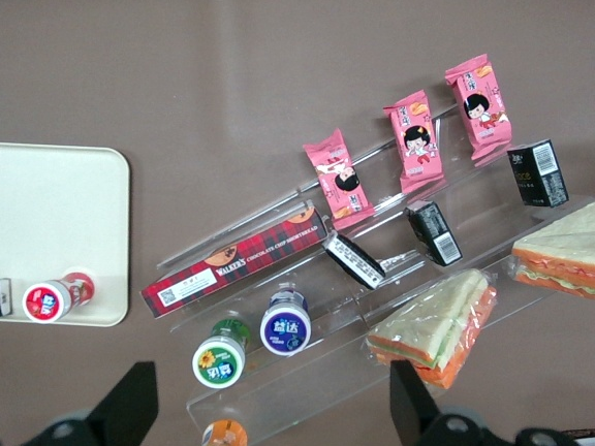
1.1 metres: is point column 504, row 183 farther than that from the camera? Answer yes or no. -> No.
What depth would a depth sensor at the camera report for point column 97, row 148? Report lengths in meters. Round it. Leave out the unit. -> 0.58
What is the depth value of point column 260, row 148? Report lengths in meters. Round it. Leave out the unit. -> 0.58
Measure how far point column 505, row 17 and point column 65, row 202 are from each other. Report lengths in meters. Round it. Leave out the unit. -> 0.69
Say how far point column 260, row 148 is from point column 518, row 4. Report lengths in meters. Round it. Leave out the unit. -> 0.42
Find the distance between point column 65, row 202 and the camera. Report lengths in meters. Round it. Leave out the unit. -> 0.59
